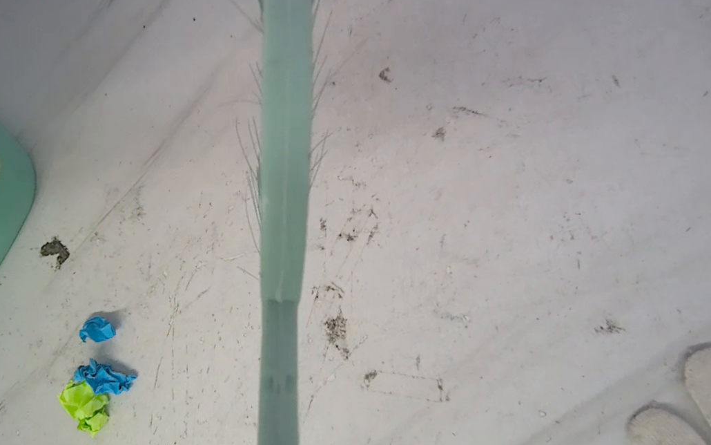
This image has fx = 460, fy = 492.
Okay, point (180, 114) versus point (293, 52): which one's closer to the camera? Point (293, 52)
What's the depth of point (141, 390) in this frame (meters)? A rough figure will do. Around 0.33 meters
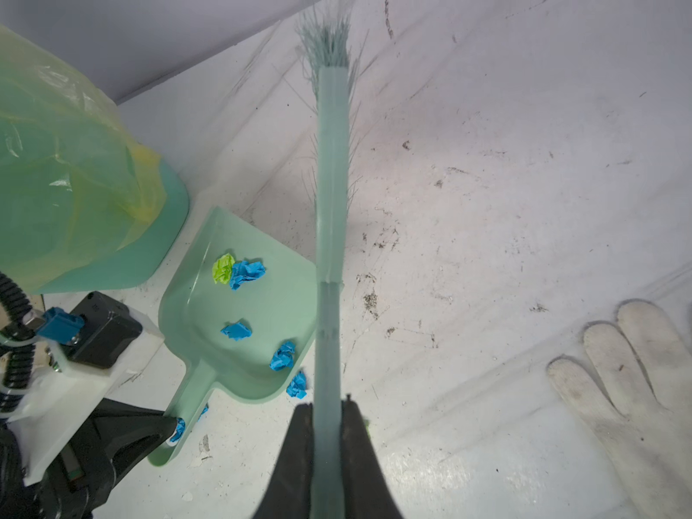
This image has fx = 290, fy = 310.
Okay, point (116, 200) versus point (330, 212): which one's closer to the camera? Point (330, 212)
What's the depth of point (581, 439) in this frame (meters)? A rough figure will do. Around 0.27 meters
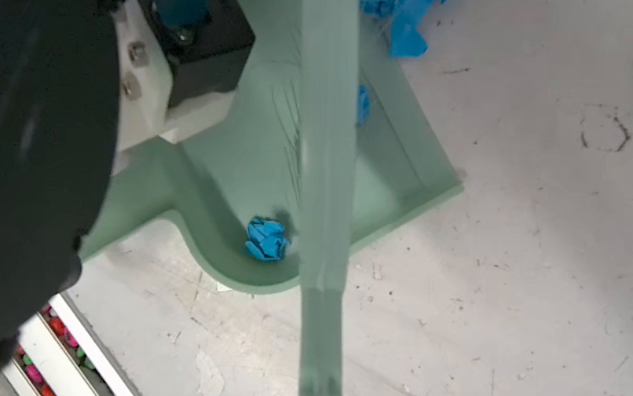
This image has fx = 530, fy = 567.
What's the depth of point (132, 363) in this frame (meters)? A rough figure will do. Around 0.29 meters
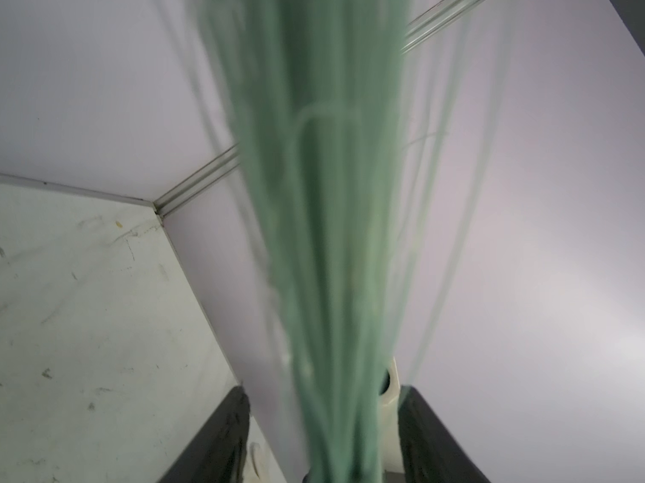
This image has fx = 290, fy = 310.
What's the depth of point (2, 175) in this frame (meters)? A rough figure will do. Around 0.37 meters
